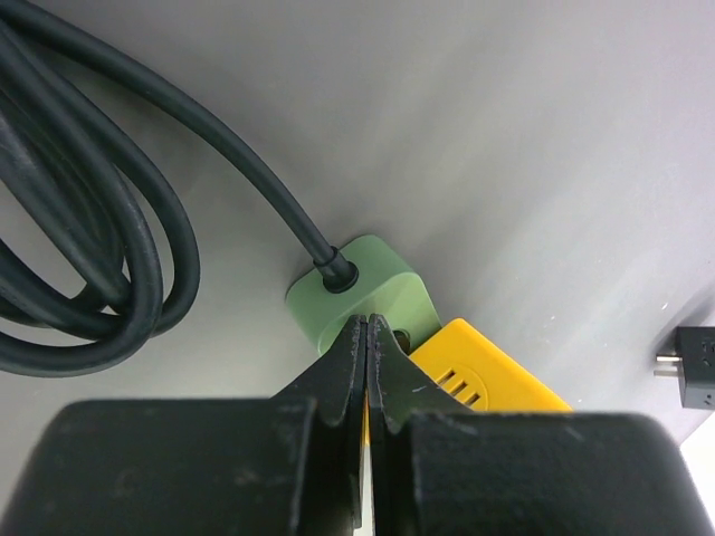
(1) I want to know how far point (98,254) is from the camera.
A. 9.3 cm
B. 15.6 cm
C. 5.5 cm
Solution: A
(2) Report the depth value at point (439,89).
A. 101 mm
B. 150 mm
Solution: B
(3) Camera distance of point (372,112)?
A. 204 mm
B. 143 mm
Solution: B
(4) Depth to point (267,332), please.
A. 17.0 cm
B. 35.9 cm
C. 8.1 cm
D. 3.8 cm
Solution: A
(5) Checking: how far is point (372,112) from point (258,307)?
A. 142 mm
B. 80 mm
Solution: B
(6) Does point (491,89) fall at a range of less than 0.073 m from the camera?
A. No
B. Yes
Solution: A
